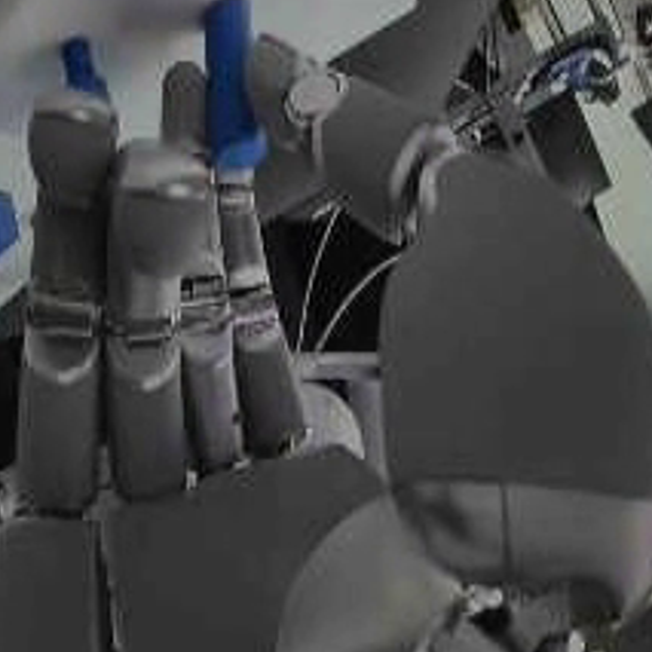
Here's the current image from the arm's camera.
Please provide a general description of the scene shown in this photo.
A jointed robotic hand with several fingers and a thumb fills most of the view, seen from close to its palm. Other objects appear near and beyond the fingertips, against a pale surface at the top. Cables and assorted equipment are visible in the background.
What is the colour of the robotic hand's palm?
The palm of the robotic hand is grey.
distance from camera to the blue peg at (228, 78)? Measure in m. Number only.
0.108
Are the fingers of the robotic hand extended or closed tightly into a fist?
The fingers are extended away from the palm rather than closed tightly into a fist.
